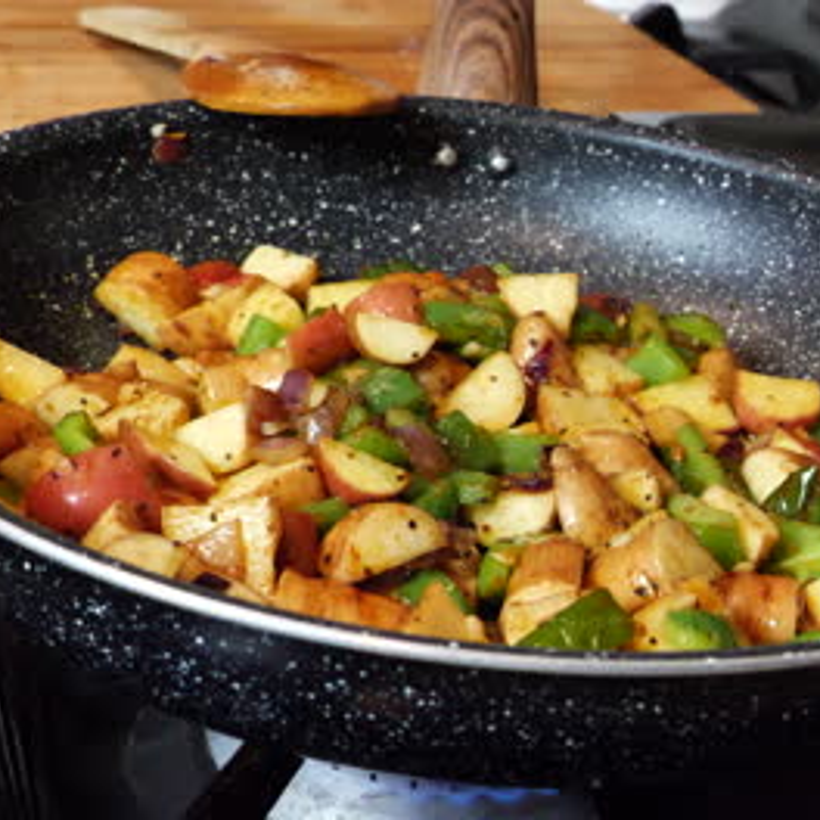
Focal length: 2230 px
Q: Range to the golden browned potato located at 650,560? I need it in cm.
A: Around 51.6cm.
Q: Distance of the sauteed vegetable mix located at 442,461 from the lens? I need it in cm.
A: I'd estimate 56.1cm.
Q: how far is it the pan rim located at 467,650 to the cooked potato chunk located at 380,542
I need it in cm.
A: Roughly 10.7cm in a straight line.
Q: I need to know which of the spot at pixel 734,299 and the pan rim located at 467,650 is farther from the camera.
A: The spot at pixel 734,299 is further away.
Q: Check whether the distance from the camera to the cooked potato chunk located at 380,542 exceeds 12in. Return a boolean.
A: True
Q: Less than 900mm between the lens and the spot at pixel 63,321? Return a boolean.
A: True
